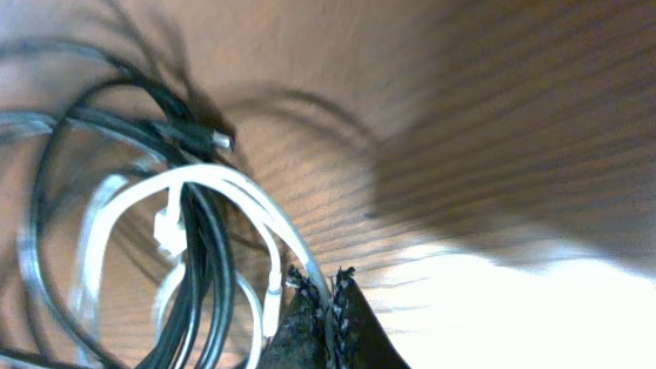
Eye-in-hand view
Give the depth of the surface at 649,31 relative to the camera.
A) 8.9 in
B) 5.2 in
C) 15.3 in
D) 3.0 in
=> D)
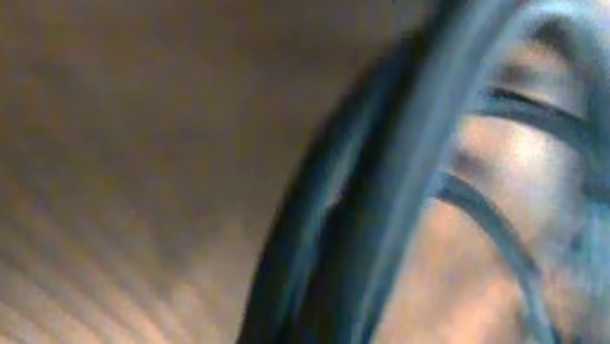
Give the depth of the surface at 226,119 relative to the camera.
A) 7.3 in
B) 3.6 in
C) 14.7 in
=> B)
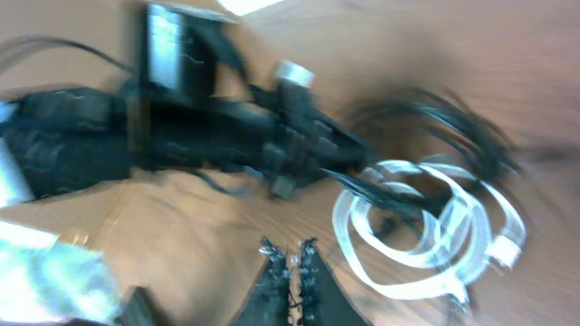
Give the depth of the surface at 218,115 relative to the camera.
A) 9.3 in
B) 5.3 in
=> A)
